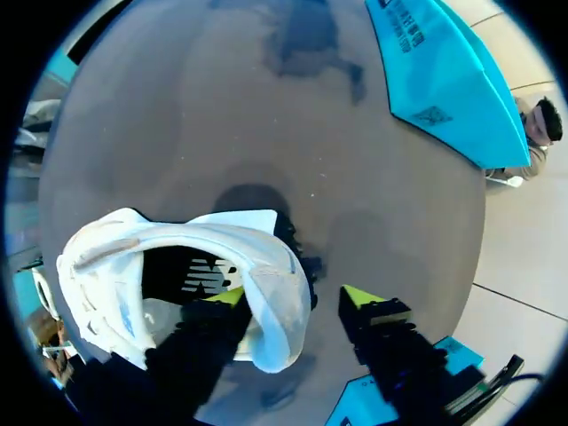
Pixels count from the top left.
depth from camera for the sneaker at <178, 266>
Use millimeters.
Somewhere near 116mm.

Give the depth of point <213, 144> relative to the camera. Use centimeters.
It's roughly 15cm from the lens.

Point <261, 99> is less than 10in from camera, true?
Yes

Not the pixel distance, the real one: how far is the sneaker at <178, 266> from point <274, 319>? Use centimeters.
Around 10cm, point to point.

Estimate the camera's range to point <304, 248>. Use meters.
Looks like 0.18m.

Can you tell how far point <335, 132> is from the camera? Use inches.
I'd say 7in.

